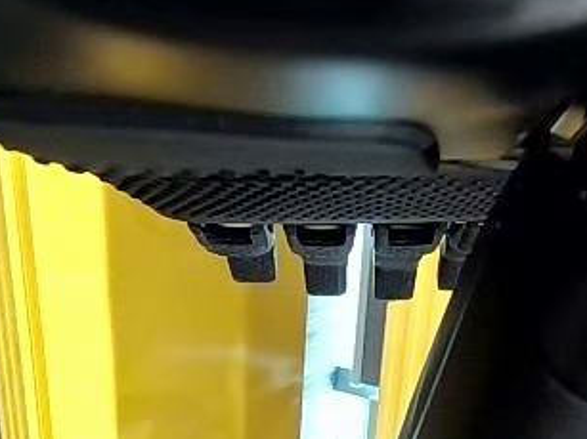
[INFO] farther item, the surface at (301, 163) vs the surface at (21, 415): the surface at (21, 415)
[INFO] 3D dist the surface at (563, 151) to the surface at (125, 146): 5 cm
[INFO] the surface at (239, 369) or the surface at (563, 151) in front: the surface at (563, 151)
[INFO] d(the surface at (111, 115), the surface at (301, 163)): 2 cm
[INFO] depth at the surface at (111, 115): 6 cm
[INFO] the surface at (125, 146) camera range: 7 cm
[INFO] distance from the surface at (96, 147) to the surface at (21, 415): 52 cm
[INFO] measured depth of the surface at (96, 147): 7 cm
